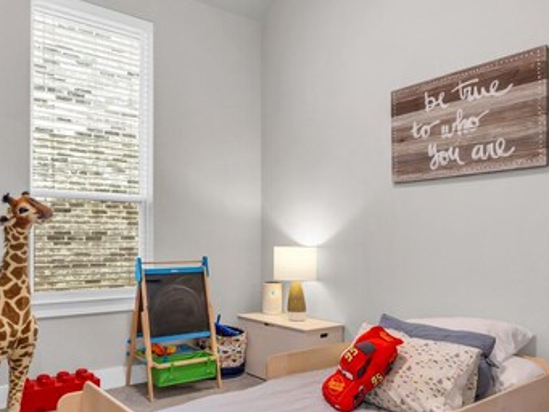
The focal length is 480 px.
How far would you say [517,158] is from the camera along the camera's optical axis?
2658mm

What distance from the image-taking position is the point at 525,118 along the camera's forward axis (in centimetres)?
263

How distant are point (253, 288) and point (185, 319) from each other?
0.95 meters

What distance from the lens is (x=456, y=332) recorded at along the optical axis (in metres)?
2.35

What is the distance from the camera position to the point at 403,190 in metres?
3.18

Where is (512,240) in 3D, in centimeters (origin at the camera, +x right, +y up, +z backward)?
(125, -19, -267)

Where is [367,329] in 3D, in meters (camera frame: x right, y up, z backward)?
(0.48, -0.65, -2.55)

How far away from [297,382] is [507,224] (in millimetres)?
1411

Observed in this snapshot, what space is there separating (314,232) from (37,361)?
2.17 m

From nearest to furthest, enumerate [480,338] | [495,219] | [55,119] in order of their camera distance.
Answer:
[480,338] < [495,219] < [55,119]

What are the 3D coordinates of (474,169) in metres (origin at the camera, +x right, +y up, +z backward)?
(1.10, 0.19, -2.82)

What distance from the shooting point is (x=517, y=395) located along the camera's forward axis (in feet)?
6.89

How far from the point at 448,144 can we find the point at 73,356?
2.77 meters

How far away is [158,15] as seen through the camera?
3765 mm

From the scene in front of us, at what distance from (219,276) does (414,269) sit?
63.0 inches

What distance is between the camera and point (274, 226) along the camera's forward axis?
4.15 m

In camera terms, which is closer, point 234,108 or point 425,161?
point 425,161

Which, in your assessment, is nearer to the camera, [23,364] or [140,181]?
[23,364]

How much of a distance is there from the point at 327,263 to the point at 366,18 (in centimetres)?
174

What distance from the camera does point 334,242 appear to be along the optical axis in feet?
11.8

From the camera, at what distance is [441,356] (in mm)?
2119

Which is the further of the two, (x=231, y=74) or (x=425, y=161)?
(x=231, y=74)

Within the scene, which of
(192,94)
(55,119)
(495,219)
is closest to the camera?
(495,219)
